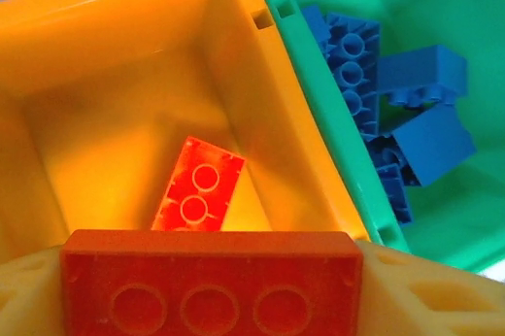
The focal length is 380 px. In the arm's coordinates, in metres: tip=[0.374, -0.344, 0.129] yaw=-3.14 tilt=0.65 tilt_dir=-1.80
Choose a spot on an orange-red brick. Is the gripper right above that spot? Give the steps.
Orange-red brick: at (210, 273)
Spot straight below the gripper: (208, 261)
Gap right in the image ≈ -0.003 m
Gap up in the image ≈ 0.001 m
Image right, in the arm's axes = (cos(yaw), sin(yaw)) = (cos(-3.14), sin(-3.14)) = (-1.000, -0.002)
Image up, in the arm's axes = (-sin(yaw), cos(yaw)) = (0.002, -1.000)
Move = gap right · image right + gap up · image up = -0.003 · (-1.000, -0.002) + 0.001 · (0.002, -1.000) = (0.003, -0.001) m
Target = tip + move = (0.374, -0.344) + (0.003, -0.001) = (0.377, -0.345) m
Distance to move = √(0.003² + (-0.001)²) = 0.003 m
Lined up (within 0.02 m)? 0.003 < 0.02, so yes
